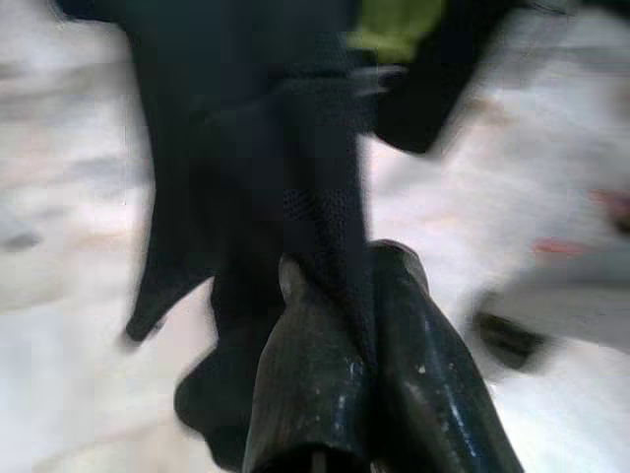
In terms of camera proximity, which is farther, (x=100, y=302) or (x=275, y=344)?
(x=100, y=302)

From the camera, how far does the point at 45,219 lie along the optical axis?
0.86 meters

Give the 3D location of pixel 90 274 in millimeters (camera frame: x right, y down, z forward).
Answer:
(-480, 76, 824)

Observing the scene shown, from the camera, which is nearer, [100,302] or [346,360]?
[346,360]

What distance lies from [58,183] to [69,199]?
0.05 meters

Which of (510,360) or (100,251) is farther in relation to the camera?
(100,251)

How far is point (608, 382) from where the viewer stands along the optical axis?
2.599 feet

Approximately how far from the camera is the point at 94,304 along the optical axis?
0.80 m

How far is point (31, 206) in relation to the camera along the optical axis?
2.847ft

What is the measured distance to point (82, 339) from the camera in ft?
2.57

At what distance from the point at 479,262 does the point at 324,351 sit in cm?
85.9

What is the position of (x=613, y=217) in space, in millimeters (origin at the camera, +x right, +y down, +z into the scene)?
(671, -47, 923)

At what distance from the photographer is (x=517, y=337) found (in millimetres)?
442

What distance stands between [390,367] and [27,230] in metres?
1.02

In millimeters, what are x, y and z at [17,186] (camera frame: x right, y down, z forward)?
(-678, -113, 883)

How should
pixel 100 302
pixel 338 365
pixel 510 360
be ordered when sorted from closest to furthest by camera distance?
pixel 338 365 → pixel 510 360 → pixel 100 302

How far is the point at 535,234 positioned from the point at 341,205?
94.4 centimetres

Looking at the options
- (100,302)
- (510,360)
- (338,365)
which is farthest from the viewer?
(100,302)

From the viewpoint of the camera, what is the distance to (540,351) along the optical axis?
434mm

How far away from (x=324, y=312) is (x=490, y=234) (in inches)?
35.32

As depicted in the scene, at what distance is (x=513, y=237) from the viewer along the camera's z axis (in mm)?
879

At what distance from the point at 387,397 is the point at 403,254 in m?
0.02

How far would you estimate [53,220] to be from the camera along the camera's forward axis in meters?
0.86
